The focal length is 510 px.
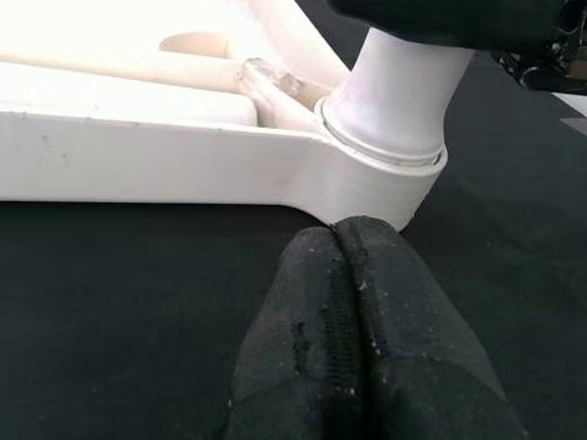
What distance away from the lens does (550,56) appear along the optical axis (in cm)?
14.6

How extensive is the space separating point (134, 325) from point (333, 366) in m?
0.118

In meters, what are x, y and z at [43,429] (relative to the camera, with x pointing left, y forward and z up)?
(0.063, 0.136, -0.053)

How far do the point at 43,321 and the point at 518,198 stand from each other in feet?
0.782

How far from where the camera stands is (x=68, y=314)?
0.162 meters

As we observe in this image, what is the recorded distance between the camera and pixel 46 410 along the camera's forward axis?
0.460 ft

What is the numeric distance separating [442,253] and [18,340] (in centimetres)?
16.5

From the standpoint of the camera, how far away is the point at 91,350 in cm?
15.6

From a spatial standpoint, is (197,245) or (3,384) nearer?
(3,384)

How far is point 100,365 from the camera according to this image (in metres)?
0.153

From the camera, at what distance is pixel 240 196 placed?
202 millimetres

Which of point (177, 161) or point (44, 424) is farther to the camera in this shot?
point (177, 161)

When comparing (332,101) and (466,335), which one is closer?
(466,335)

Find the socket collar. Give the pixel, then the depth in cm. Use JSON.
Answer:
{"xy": [379, 144], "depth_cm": 18.5}

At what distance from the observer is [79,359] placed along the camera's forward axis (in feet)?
0.502

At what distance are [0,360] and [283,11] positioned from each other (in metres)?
0.246

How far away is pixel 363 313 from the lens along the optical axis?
0.069 metres

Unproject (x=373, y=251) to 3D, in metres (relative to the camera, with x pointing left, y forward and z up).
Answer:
(-0.012, 0.078, -0.005)
